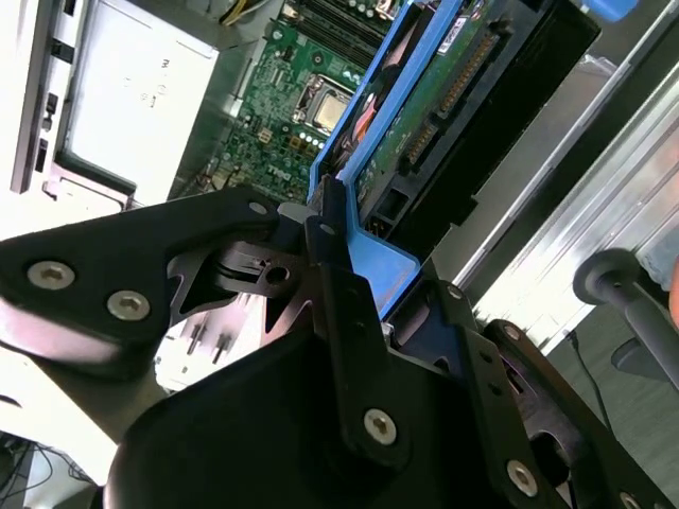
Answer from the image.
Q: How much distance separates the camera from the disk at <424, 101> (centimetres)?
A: 12.7 cm
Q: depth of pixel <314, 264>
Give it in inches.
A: 3.8 in
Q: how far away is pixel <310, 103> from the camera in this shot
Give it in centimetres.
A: 41.6 cm
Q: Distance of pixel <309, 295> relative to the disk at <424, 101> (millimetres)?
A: 73 mm
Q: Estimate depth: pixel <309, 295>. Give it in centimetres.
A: 9.3 cm
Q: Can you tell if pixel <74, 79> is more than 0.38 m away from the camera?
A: no
